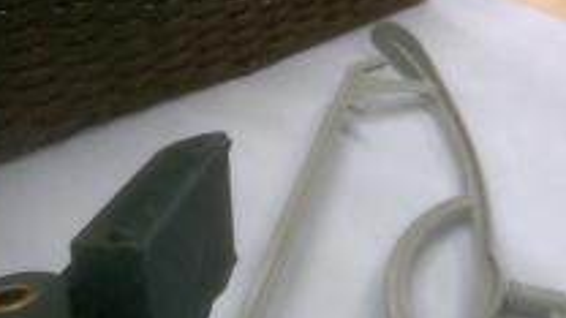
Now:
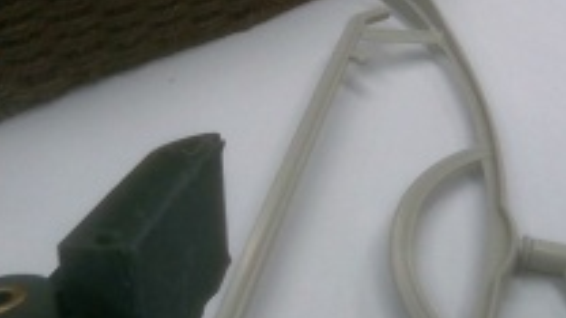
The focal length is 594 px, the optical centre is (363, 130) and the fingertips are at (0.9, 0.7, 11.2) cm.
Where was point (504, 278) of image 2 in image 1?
out of view
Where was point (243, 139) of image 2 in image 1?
[247, 181]
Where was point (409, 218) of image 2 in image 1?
[403, 262]
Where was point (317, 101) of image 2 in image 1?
[317, 147]
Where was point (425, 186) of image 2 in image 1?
[418, 231]
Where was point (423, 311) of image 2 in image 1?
out of view
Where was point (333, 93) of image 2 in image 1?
[332, 139]
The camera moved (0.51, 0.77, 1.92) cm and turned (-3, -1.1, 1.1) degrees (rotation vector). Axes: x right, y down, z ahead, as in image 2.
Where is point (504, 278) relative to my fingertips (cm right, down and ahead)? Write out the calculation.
In image 1: out of view, so can't triangulate
Depth ≈ 23.1 cm
Right of the camera = (x - centre x) * depth / focal length = (504 - 363) * 23.1 / 594 = 5.5 cm
Down from the camera = (y - centre y) * depth / focal length = (278 - 130) * 23.1 / 594 = 5.8 cm
From the fingertips = (right, down, depth) - fingertips = (5.5, 5.8, 23.1) - (0.9, 0.7, 11.2) = (4.6, 5.1, 11.9) cm
Between the fingers? no
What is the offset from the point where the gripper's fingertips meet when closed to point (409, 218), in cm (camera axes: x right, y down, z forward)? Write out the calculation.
In image 1: (403, 262)
Lens distortion: small
Corrected for the turn = (403, 262) rotated by (3, 1.1, -1.1) degrees = (416, 229)
Parallax in y = 229 - 218 = 11 px
Pixels from centre = 229 - 130 = 99 px
Depth = (focal length * move down - pixels from centre * move ahead) / parallax = (594 * 0.77 - 99 * 1.92) / 11 = (457.38 - 190.08) / 11 = 267.3 / 11 = 24.3 cm
Right of the camera = (x - centre x) * depth / focal length = (409 - 363) * 24.3 / 594 = 1.9 cm
Down from the camera = (y - centre y) * depth / focal length = (218 - 130) * 24.3 / 594 = 3.6 cm
From the fingertips = (right, down, depth) - fingertips = (1.9, 3.6, 24.3) - (0.9, 0.7, 11.2) = (1.0, 2.9, 13.1) cm
Between the fingers? no
